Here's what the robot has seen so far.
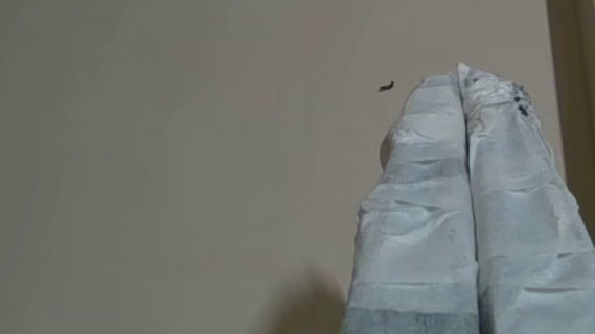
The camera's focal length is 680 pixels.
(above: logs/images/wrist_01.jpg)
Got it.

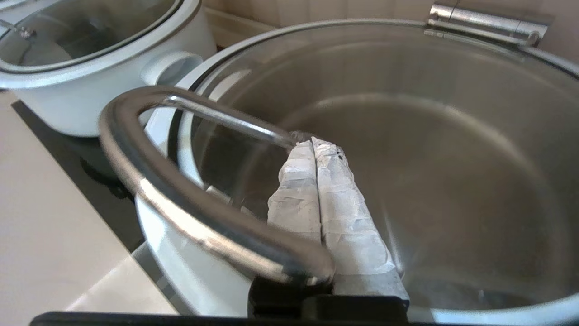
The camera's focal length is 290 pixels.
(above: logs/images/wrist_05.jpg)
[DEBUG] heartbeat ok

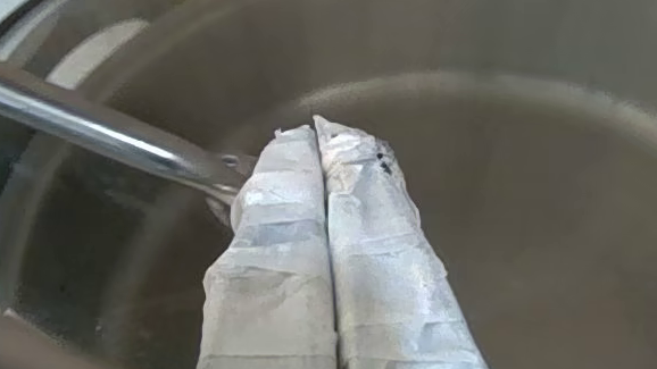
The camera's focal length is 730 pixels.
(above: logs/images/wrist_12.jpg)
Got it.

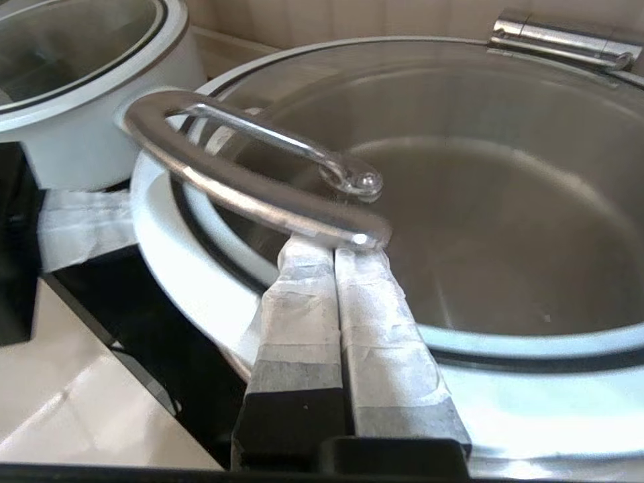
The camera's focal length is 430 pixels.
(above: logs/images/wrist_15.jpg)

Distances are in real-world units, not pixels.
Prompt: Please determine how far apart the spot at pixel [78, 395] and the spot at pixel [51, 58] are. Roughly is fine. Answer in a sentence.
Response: As the crow flies, the spot at pixel [78, 395] to the spot at pixel [51, 58] is 18 inches.

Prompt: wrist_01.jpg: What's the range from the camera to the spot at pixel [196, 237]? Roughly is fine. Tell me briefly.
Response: The spot at pixel [196, 237] sits 9 inches from the camera.

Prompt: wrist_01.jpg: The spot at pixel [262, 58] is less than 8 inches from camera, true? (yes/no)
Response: No

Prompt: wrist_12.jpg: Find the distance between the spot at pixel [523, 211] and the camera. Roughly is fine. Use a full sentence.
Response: The camera's distance to the spot at pixel [523, 211] comes out to 13 inches.

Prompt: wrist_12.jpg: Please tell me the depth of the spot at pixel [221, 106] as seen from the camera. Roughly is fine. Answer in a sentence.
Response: In camera coordinates, the spot at pixel [221, 106] has a depth of 13 inches.

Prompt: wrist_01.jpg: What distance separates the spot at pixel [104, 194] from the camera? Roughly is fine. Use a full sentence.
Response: The camera's distance to the spot at pixel [104, 194] comes out to 10 inches.

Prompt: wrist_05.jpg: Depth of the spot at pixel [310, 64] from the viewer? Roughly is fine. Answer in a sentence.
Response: Looking through the camera, the spot at pixel [310, 64] is about 12 inches away.

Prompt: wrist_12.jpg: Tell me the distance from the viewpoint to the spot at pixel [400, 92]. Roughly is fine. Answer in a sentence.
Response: From where the picture was taken, the spot at pixel [400, 92] is about 14 inches away.

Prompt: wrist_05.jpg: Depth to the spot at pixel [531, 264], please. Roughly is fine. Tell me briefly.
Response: The depth of the spot at pixel [531, 264] is 8 inches.

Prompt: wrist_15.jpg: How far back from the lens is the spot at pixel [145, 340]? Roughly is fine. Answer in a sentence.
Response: In camera coordinates, the spot at pixel [145, 340] has a depth of 14 inches.

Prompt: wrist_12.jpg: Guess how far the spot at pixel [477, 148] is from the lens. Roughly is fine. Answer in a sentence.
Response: The spot at pixel [477, 148] has a depth from the camera of 13 inches.

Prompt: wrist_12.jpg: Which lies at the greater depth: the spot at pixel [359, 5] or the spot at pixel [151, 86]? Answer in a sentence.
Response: Between the spot at pixel [151, 86] and the spot at pixel [359, 5], the one that lies farther from the camera is the spot at pixel [359, 5].

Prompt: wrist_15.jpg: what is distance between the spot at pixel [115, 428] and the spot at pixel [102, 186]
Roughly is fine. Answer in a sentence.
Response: The estimated distance from the spot at pixel [102, 186] to the spot at pixel [115, 428] is 11 inches.

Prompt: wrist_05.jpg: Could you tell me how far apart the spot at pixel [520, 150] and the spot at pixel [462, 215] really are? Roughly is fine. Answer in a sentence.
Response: The real-world distance between the spot at pixel [520, 150] and the spot at pixel [462, 215] is approximately 3 inches.

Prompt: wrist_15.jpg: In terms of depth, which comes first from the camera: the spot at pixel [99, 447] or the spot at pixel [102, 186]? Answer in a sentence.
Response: Of the spot at pixel [99, 447] and the spot at pixel [102, 186], the shallower in depth is the spot at pixel [99, 447].

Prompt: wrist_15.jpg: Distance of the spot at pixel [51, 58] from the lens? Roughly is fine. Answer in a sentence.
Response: The spot at pixel [51, 58] is at a depth of 22 inches.

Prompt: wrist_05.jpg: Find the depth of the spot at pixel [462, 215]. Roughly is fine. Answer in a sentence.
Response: The spot at pixel [462, 215] has a depth from the camera of 10 inches.

